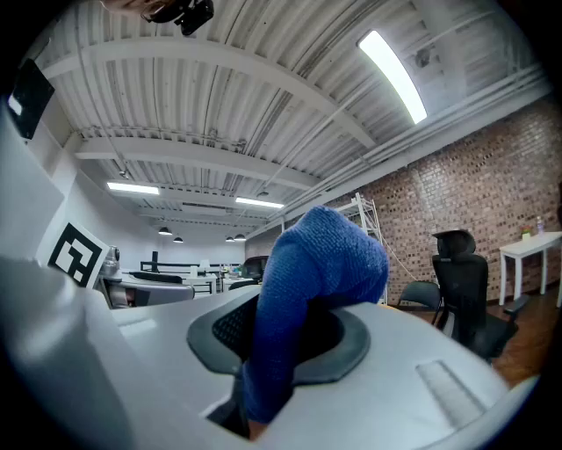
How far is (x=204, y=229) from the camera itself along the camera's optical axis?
4077 mm

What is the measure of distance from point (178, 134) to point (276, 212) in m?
3.41

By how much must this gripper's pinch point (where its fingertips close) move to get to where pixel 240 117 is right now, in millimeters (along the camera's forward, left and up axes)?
(1373, 558, 1441)

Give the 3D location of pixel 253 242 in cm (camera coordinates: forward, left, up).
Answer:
(454.5, 100.6, -77.1)

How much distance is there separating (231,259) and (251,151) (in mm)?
3562

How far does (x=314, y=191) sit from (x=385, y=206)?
1.51 meters

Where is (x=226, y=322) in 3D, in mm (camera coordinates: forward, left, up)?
(54, 28, -51)

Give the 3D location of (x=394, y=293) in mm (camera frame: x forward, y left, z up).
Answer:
(1640, -1876, -1215)

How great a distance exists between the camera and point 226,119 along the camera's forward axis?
1487 millimetres

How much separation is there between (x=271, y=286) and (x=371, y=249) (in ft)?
0.21

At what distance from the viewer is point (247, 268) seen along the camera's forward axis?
1003 millimetres

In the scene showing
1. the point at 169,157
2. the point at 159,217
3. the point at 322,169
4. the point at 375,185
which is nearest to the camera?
the point at 169,157

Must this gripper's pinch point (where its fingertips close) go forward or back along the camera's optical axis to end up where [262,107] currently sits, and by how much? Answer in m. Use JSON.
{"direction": "forward", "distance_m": 1.267}

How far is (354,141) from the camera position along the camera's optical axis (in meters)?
1.92

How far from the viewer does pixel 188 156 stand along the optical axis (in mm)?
1666

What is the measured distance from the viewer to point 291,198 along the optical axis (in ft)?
13.07

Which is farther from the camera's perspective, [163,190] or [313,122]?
[163,190]

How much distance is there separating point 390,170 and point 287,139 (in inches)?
73.19

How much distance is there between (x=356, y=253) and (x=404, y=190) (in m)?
2.61

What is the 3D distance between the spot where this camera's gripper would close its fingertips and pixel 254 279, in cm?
101.1

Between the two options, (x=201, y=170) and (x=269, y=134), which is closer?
(x=269, y=134)

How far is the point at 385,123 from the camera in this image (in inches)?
56.46

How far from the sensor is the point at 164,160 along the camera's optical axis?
155.9 centimetres

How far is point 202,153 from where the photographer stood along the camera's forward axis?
1.79 m

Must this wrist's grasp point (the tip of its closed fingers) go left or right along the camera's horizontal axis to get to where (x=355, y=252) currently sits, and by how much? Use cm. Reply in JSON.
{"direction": "right", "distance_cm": 5.0}

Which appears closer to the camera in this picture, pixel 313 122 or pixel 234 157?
pixel 313 122

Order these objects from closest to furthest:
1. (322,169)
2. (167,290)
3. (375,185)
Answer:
1. (167,290)
2. (375,185)
3. (322,169)
